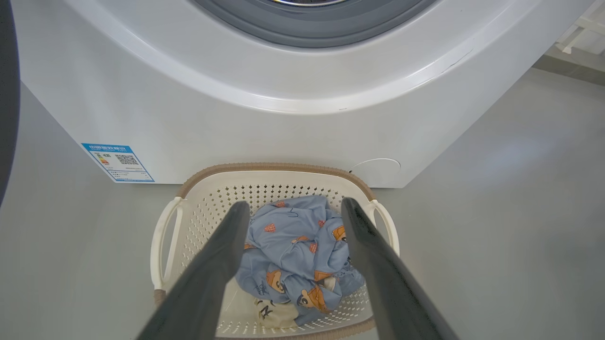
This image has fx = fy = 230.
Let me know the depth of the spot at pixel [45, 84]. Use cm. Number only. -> 22.7
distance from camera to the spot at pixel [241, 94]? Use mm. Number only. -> 275
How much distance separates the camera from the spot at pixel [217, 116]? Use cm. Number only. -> 28.6
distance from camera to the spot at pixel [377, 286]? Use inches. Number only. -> 2.7
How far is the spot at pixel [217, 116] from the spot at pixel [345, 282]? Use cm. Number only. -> 28.4
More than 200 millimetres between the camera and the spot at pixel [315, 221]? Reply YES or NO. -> YES
